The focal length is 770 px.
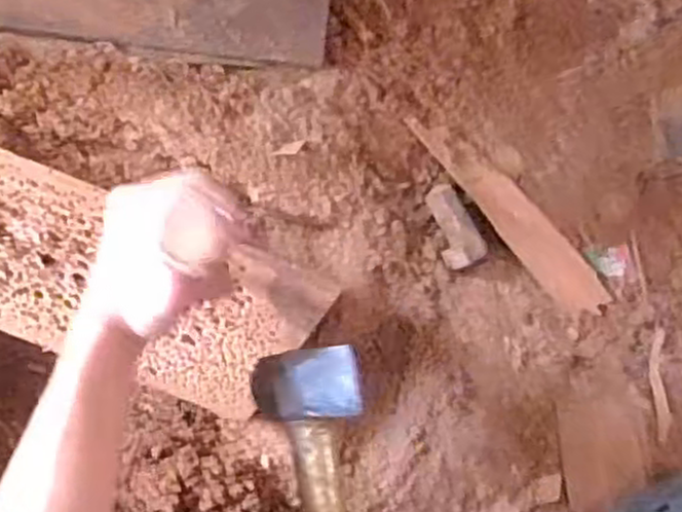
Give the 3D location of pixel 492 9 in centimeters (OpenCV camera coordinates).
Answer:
(12.7, -21.7, 77.4)

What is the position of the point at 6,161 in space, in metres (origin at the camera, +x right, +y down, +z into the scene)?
(-0.237, -0.069, 0.526)

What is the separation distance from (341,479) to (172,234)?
14.31 inches

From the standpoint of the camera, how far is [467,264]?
71.7 cm

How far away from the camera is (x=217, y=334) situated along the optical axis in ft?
1.882

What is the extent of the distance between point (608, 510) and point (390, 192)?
0.347m

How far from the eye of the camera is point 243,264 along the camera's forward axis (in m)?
0.581

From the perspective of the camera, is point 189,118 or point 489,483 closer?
point 189,118

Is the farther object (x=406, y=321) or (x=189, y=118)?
(x=406, y=321)

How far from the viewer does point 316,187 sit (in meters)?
0.651

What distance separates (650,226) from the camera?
0.796 meters

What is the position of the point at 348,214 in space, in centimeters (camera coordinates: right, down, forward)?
(0.3, -3.3, 66.8)

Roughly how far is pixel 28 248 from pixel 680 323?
0.599 meters

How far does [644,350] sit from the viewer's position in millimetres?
785

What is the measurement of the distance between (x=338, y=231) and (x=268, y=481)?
0.708 feet

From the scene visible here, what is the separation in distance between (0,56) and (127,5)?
110 millimetres

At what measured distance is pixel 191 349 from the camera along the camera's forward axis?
0.566 meters

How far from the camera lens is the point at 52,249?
20.84 inches

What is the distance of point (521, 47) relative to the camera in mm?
784

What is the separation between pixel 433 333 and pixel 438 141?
0.169 m

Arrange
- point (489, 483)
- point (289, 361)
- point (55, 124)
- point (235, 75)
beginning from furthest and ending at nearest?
point (489, 483)
point (235, 75)
point (55, 124)
point (289, 361)

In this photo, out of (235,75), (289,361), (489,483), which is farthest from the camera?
(489,483)
